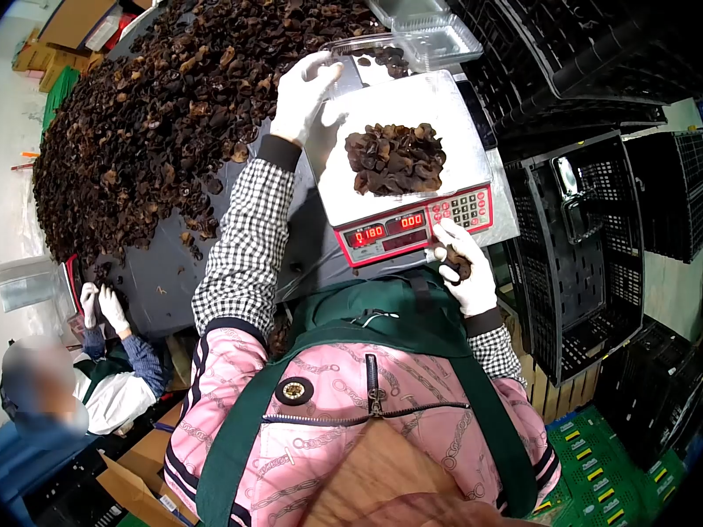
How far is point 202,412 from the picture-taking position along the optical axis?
177 millimetres

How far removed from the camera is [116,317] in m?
0.608

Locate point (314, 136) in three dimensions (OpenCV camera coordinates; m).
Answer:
(-0.068, -0.242, 0.470)

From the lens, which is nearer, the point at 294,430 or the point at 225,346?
the point at 294,430

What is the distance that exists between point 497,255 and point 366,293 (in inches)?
38.18

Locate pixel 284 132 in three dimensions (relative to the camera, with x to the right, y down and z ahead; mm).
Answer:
(-82, -165, 302)

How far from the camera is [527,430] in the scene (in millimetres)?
169

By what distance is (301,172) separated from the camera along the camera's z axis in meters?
0.535

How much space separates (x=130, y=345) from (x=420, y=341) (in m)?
0.856

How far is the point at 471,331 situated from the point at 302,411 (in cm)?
31.9

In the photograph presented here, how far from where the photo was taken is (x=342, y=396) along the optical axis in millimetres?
204

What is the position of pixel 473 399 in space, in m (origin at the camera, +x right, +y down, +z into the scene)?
(0.115, 0.126, 0.209)

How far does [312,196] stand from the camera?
545 mm

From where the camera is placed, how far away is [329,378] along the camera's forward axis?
216mm

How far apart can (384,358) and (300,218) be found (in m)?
0.380

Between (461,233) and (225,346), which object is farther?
(461,233)

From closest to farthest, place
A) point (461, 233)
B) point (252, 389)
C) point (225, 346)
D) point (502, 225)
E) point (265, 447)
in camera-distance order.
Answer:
point (265, 447) < point (252, 389) < point (225, 346) < point (461, 233) < point (502, 225)

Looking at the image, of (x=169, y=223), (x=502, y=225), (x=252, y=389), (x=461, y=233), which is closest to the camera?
(x=252, y=389)

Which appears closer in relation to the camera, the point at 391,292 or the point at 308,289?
the point at 391,292

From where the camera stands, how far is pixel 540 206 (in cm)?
44.0

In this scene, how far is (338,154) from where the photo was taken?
0.423 m

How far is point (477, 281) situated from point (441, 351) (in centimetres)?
17.7

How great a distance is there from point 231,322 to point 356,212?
0.861 feet
